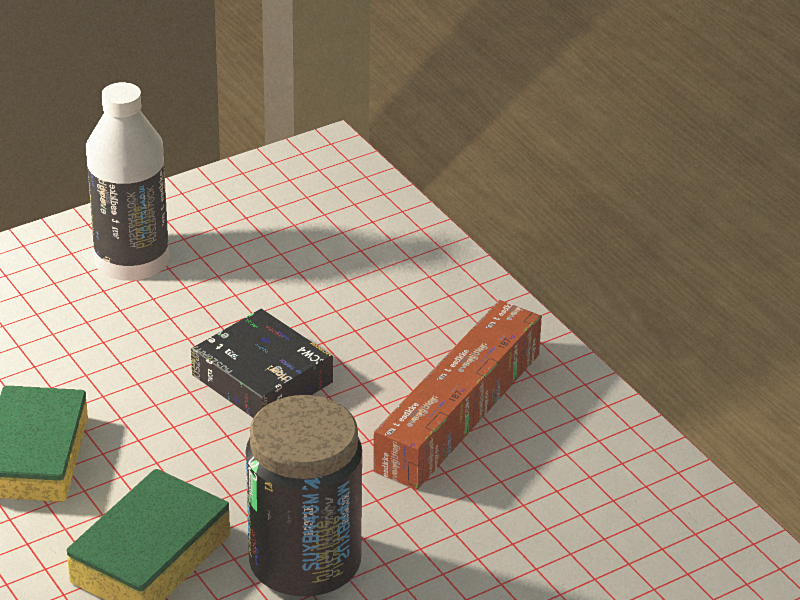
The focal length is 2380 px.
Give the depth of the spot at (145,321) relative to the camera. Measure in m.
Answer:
~1.89 m.
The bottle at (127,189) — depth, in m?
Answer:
~1.87 m.
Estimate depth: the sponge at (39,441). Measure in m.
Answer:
~1.73 m.
